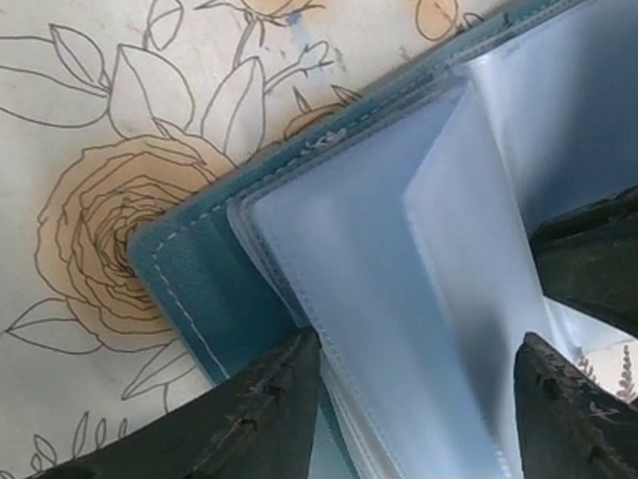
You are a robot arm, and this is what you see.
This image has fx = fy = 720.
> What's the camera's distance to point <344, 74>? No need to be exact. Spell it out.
fifteen centimetres
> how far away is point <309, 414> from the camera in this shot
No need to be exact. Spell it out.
fourteen centimetres
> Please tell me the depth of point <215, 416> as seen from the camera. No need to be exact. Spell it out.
ten centimetres
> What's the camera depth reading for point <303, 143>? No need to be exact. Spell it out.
fifteen centimetres
